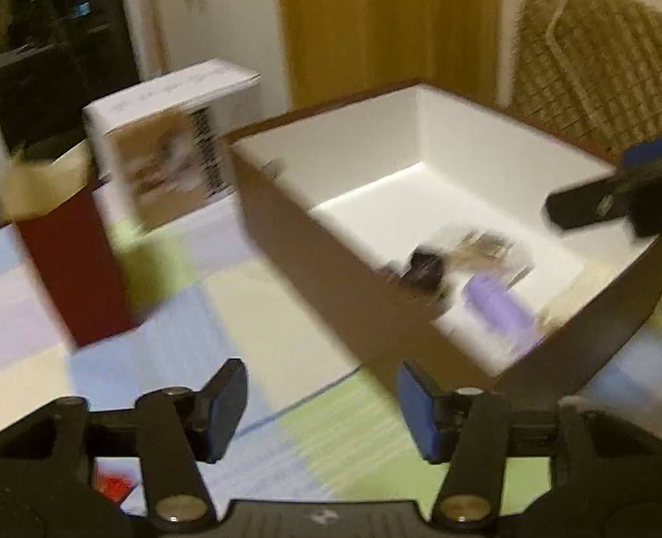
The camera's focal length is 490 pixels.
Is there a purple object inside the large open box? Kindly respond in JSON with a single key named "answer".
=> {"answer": "yes"}
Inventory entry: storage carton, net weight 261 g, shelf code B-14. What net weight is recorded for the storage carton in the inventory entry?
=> The recorded net weight of the storage carton is 261 g.
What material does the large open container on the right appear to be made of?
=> It appears to be made of cardboard.
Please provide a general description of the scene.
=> A robotic gripper with two black jaws is positioned above a surface covered by a pastel patchwork-style cloth. A large open brown box with a white interior holds a few small items, including a purple object. To its left stand a dark red open carton and a white box bearing a printed picture.
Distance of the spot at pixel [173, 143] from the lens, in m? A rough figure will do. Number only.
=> 0.49
